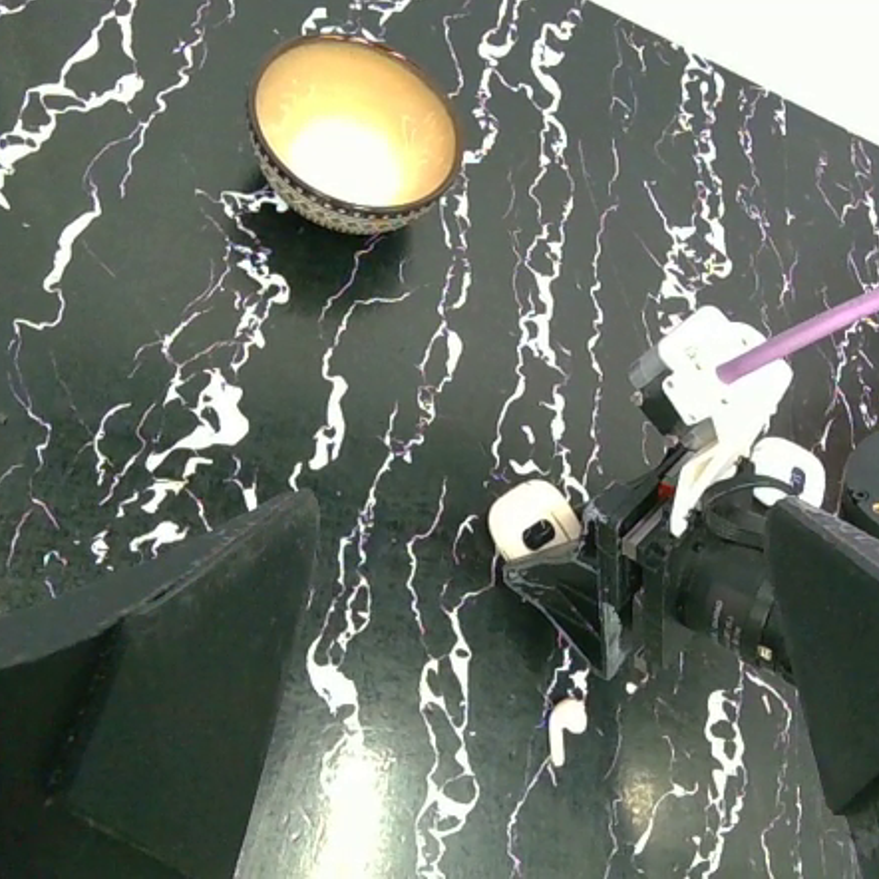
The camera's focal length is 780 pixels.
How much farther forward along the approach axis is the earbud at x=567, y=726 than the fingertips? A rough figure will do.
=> 2 inches
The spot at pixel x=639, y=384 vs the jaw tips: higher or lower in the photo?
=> higher
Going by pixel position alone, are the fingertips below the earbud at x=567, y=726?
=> no
